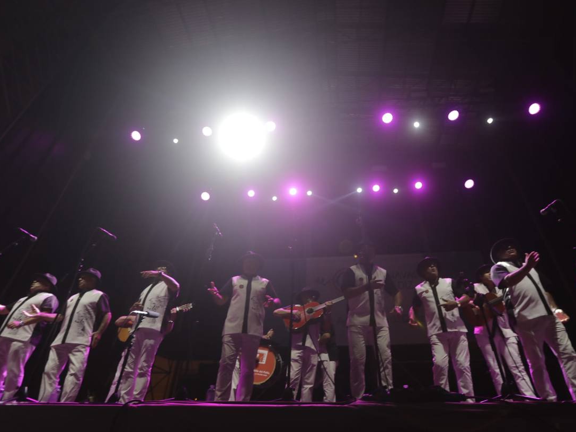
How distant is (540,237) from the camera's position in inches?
232

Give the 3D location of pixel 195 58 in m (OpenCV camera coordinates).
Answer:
(-1.76, -3.04, 6.63)

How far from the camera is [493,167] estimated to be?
7.16m

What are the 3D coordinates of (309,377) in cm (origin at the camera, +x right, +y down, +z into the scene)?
(33, 241, 508)

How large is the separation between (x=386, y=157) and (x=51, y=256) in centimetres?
701

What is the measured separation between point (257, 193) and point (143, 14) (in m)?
4.25

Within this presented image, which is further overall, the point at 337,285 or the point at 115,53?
the point at 337,285

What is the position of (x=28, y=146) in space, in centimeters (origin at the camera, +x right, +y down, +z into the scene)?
(-350, -94, 485)

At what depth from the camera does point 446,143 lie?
26.1 feet

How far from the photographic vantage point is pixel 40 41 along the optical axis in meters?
5.15

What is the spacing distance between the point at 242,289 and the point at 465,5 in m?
5.74

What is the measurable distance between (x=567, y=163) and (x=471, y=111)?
7.42ft

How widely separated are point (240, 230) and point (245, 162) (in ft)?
5.39

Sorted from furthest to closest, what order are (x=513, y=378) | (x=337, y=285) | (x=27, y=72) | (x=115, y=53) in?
1. (x=337, y=285)
2. (x=115, y=53)
3. (x=27, y=72)
4. (x=513, y=378)

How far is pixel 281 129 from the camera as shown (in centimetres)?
778

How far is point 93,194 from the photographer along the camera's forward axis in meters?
6.13

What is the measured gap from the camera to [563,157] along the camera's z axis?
5452 mm

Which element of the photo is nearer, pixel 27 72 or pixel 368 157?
pixel 27 72

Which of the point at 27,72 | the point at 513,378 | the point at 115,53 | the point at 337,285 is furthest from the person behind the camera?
the point at 337,285

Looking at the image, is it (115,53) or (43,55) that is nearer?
(43,55)

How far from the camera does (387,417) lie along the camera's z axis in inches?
73.7

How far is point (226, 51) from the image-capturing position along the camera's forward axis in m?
6.48

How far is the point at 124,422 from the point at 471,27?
7.15 meters
